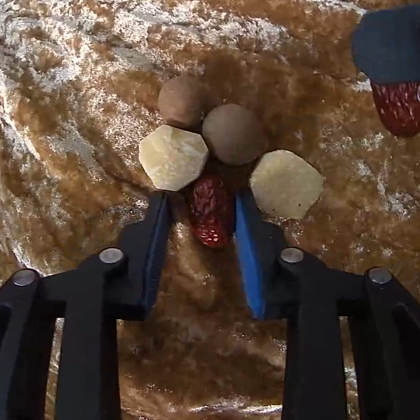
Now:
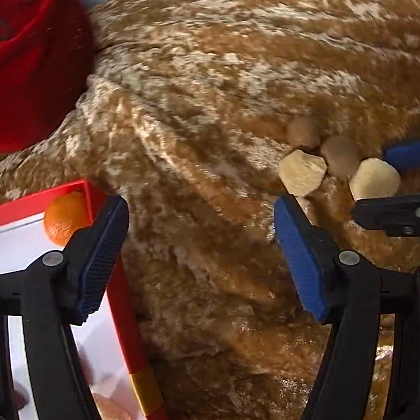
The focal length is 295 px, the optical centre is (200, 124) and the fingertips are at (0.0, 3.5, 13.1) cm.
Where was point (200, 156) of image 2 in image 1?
[45, 125]
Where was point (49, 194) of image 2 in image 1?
out of view
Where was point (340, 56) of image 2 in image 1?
out of view
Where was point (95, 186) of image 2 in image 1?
out of view
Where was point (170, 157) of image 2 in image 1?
[13, 123]
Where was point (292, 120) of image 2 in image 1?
[169, 81]
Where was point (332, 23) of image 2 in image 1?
out of view
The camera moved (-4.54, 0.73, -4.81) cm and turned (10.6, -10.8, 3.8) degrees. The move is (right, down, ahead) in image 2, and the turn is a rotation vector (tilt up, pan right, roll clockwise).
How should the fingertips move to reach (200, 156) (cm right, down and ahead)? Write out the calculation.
Match in image 1: (45, 125)
Lens distortion: too large to triangulate
Depth by eye ~ 17.4 cm
Right of the camera = (x - centre x) * depth / focal length = (200 - 200) * 17.4 / 295 = 0.0 cm
Down from the camera = (y - centre y) * depth / focal length = (156 - 124) * 17.4 / 295 = 1.9 cm
From the fingertips = (right, down, depth) - fingertips = (0.0, 1.9, 17.4) - (0.0, 3.5, 13.1) = (0.0, -1.6, 4.3) cm
Would closing now pinch that exact spot? no
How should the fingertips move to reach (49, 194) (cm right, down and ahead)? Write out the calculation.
Match in image 1: out of view, so can't triangulate
Depth by eye ~ 16.4 cm
Right of the camera ~ -9.5 cm
Down from the camera ~ 4.5 cm
From the fingertips = (right, down, depth) - fingertips = (-9.5, 4.5, 16.4) - (0.0, 3.5, 13.1) = (-9.5, 1.0, 3.3) cm
Would closing now pinch that exact spot? no
